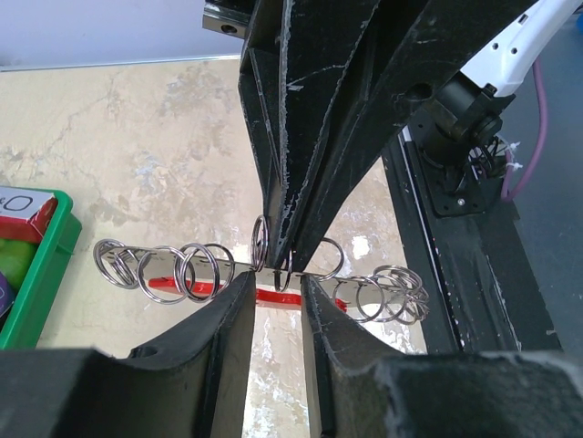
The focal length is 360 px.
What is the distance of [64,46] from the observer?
0.620m

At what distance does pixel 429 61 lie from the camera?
8.5 cm

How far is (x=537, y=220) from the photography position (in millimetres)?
470

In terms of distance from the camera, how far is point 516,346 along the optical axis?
0.401 metres

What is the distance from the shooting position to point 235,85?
587 millimetres

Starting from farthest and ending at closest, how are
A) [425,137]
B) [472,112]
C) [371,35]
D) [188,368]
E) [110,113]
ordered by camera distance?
[110,113] → [425,137] → [472,112] → [371,35] → [188,368]

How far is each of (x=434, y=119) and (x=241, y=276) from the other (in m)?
0.379

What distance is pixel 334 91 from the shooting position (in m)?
0.093

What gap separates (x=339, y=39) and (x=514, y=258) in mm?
460

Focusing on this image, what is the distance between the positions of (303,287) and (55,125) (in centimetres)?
59.1

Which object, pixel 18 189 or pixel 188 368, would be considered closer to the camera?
pixel 188 368

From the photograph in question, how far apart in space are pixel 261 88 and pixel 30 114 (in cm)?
60.9

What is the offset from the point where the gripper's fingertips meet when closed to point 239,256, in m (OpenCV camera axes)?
(-0.066, 0.020, 0.306)

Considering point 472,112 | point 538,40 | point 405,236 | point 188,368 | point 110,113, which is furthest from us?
point 110,113

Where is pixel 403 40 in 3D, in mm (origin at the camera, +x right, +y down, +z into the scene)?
(24, -41, 81)

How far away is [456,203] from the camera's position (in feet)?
1.564

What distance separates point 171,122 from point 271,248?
0.486m

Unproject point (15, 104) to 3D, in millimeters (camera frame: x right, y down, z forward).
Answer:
(-453, -189, 565)

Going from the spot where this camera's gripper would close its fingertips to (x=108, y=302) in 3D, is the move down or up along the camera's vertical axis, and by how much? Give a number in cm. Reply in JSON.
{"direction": "down", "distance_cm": 7.3}

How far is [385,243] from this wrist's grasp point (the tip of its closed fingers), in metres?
0.340

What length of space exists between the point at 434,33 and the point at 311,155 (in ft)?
0.145

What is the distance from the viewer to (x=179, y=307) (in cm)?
42.4

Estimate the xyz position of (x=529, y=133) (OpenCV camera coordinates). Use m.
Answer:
(0.354, -0.134, 0.535)

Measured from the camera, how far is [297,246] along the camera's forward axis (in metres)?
0.130

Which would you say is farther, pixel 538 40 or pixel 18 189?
pixel 18 189

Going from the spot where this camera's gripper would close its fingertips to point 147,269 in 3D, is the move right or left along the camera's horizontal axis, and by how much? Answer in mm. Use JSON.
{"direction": "left", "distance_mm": 54}

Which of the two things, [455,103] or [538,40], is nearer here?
[538,40]
